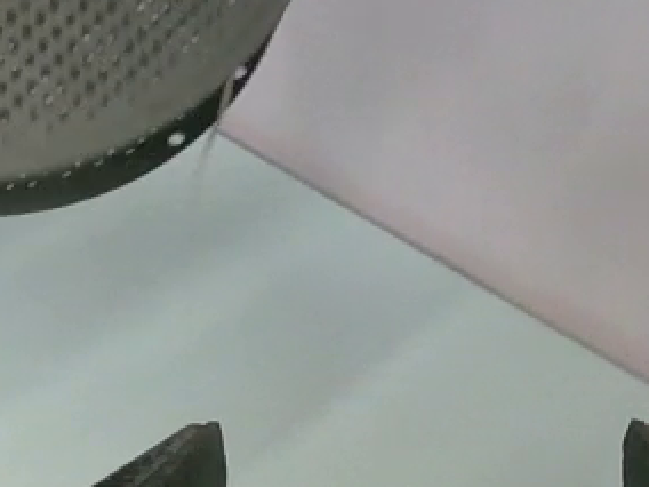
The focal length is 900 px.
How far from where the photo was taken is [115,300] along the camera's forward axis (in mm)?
717

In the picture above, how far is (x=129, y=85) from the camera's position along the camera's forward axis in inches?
9.32

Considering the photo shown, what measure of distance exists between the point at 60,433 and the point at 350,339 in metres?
0.211

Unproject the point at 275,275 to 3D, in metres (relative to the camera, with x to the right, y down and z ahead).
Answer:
(-0.038, 0.027, 0.724)

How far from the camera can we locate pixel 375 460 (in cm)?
57.6

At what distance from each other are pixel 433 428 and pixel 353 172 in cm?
25.3

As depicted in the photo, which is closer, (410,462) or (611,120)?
(611,120)

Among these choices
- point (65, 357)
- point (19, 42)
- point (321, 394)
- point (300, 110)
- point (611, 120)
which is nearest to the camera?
point (19, 42)

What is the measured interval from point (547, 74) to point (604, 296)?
16.1 cm

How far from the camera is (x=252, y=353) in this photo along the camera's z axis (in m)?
0.661

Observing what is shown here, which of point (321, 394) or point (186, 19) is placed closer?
point (186, 19)

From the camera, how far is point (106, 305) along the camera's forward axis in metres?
0.715

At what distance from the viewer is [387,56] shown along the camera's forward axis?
2.137ft

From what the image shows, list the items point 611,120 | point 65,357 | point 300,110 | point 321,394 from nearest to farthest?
point 611,120
point 321,394
point 65,357
point 300,110

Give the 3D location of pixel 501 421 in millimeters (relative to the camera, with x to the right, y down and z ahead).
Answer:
(120, 120, 588)

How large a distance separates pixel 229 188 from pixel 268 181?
1.37 inches

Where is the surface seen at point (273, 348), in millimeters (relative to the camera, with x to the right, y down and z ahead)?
(-37, 78, 661)

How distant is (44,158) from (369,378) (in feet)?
1.402

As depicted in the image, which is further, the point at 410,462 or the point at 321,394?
the point at 321,394

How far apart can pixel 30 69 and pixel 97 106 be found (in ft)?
0.055

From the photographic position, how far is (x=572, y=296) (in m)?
0.630

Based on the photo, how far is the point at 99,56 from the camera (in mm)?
235

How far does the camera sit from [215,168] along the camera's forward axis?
2.759 ft
